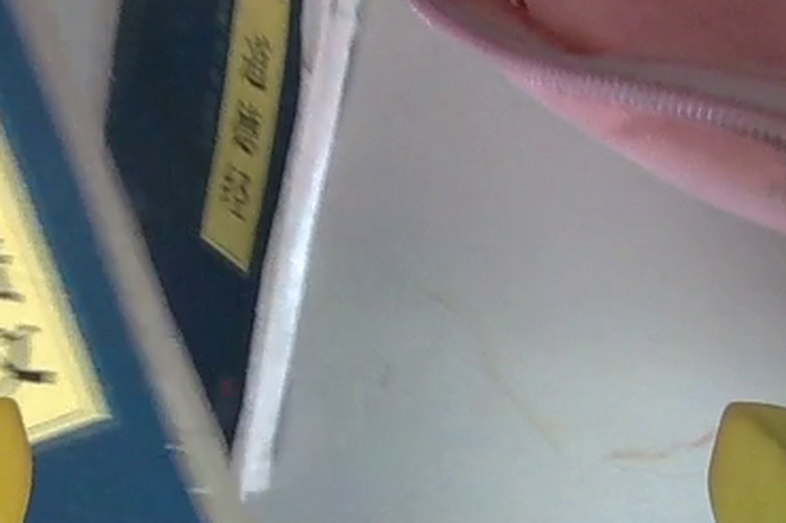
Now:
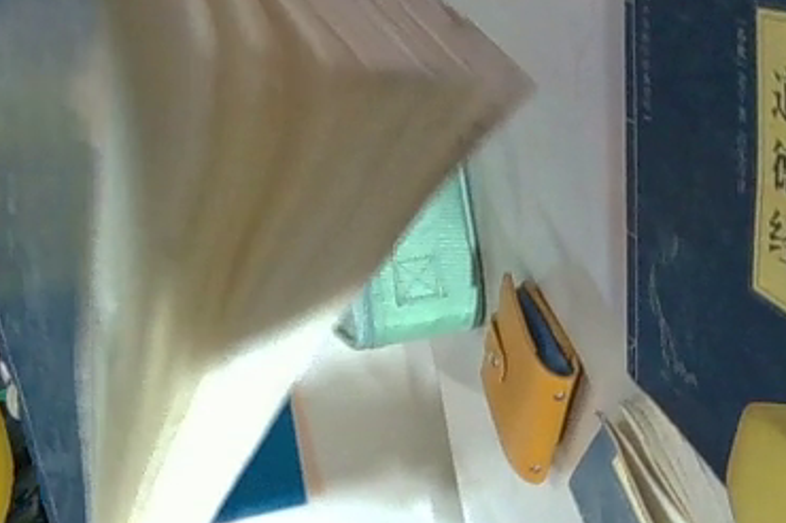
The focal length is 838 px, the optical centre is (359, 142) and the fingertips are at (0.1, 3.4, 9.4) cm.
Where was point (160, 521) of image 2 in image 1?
out of view
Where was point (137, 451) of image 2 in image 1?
out of view
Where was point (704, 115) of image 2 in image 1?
[182, 75]
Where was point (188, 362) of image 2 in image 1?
out of view
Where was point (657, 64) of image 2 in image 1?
[148, 24]
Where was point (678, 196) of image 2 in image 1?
[149, 152]
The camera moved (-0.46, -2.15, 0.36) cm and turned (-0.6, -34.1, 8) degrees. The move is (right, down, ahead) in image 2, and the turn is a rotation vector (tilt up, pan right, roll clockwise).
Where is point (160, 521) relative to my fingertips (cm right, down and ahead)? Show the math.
Match in image 1: out of view, so can't triangulate
Depth by eye ≈ 11.3 cm
Right of the camera = (x - centre x) × depth / focal length = (160 - 359) × 11.3 / 838 = -2.7 cm
Down from the camera = (y - centre y) × depth / focal length = (521 - 142) × 11.3 / 838 = 5.1 cm
From the fingertips = (right, down, depth) - fingertips = (-2.7, 5.1, 11.3) - (0.1, 3.4, 9.4) = (-2.8, 1.7, 1.9) cm
Between the fingers? no
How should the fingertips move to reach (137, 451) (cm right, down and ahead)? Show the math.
Match in image 1: out of view, so can't triangulate
Depth by eye ≈ 10.1 cm
Right of the camera = (x - centre x) × depth / focal length = (137 - 359) × 10.1 / 838 = -2.7 cm
Down from the camera = (y - centre y) × depth / focal length = (451 - 142) × 10.1 / 838 = 3.7 cm
From the fingertips = (right, down, depth) - fingertips = (-2.7, 3.7, 10.1) - (0.1, 3.4, 9.4) = (-2.8, 0.3, 0.7) cm
Between the fingers? maybe
